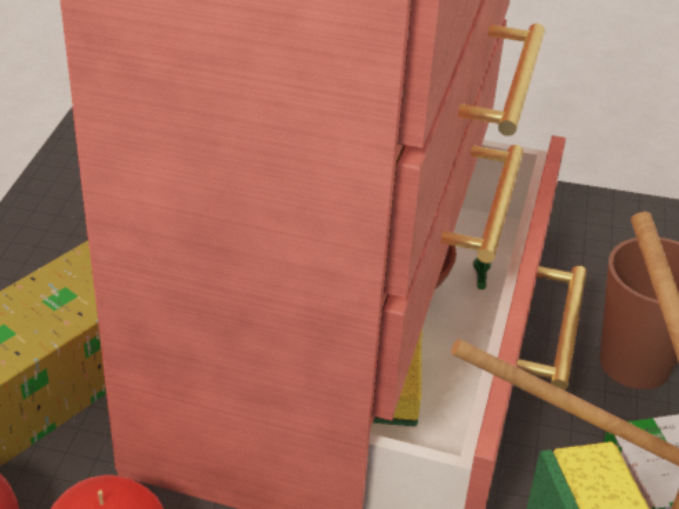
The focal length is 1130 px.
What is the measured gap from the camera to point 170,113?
1.821 ft

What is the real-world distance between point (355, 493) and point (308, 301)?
0.15m

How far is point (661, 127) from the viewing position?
2666 mm

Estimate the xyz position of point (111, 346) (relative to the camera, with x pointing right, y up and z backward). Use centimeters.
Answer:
(-13.8, -5.6, -67.6)

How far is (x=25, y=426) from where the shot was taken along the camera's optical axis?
0.76 metres

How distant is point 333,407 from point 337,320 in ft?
0.23

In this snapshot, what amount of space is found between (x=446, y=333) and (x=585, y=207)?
0.23 meters

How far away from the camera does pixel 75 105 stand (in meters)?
0.57

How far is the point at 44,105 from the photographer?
2.63 metres

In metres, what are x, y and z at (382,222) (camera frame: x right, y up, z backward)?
(0.021, 0.016, -0.561)

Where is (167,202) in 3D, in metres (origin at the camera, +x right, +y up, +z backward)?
(-0.091, 0.028, -0.592)

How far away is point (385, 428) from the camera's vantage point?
2.581 ft

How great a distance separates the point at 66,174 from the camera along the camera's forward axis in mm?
1016

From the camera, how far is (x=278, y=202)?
0.57 metres

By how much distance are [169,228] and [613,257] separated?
1.163 feet

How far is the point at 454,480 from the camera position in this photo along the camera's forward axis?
68.5 cm
